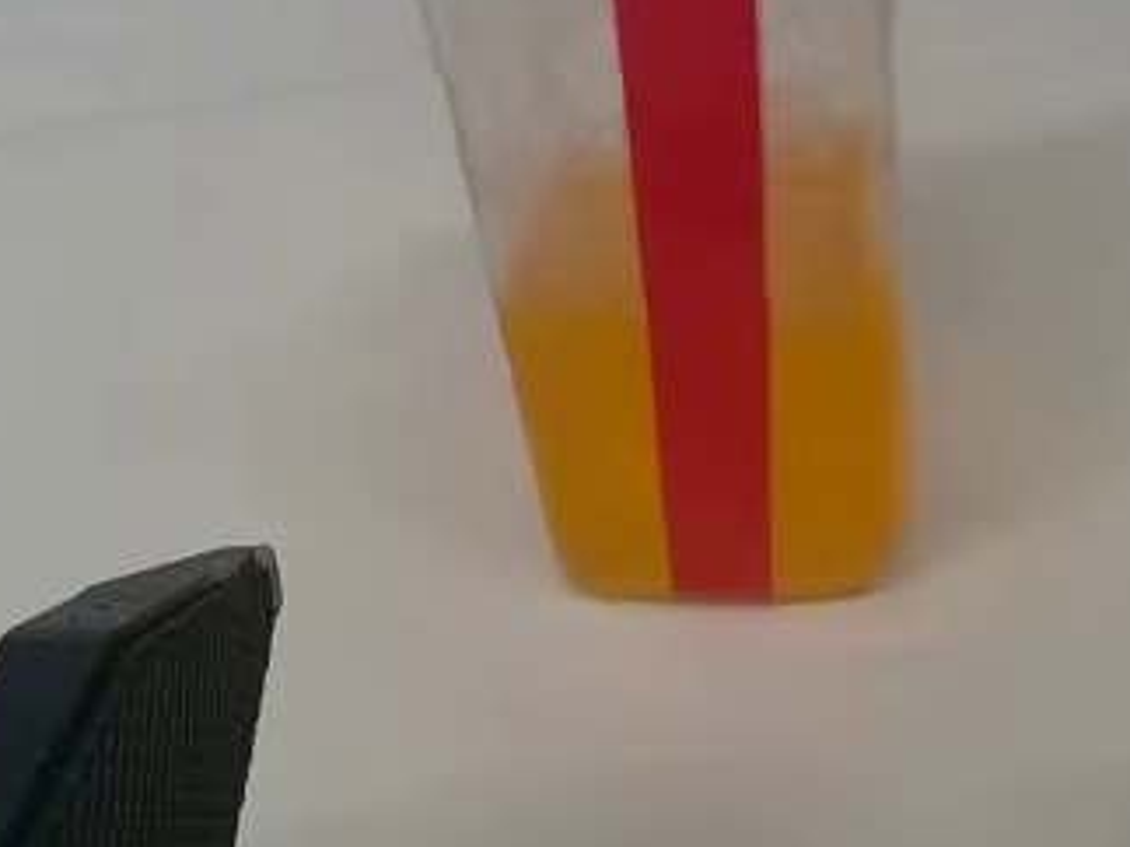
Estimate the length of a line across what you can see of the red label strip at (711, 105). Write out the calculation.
Real size ≈ 1.3 cm
Edge pixels: (626, 116), (761, 99)
Apparent size = √((761 - 626)² + (116 - 99)²) = 136 px
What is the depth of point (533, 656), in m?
0.161
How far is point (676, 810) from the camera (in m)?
0.143
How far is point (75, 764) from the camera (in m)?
0.067
